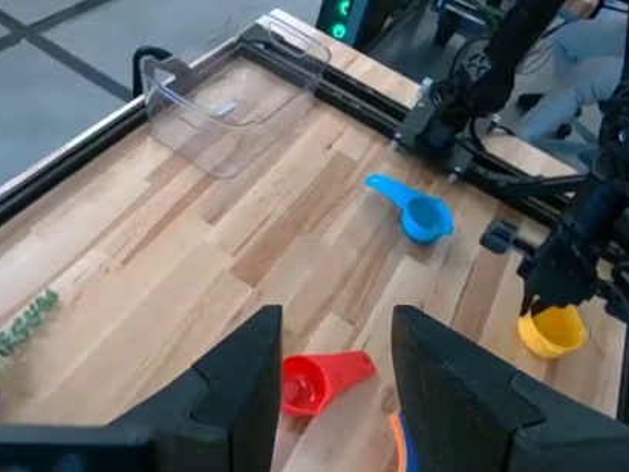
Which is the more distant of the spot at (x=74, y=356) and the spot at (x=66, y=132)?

the spot at (x=66, y=132)

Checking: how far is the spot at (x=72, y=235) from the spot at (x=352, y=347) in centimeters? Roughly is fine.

about 35cm

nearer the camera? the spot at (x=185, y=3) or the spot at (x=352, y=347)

the spot at (x=352, y=347)

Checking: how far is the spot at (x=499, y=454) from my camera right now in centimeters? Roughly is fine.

about 6cm

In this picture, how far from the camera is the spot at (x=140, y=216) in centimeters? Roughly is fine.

about 60cm

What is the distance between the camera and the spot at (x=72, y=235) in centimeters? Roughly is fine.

about 56cm

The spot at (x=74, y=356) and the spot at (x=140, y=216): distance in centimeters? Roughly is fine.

about 19cm

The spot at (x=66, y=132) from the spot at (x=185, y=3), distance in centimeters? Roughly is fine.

about 109cm

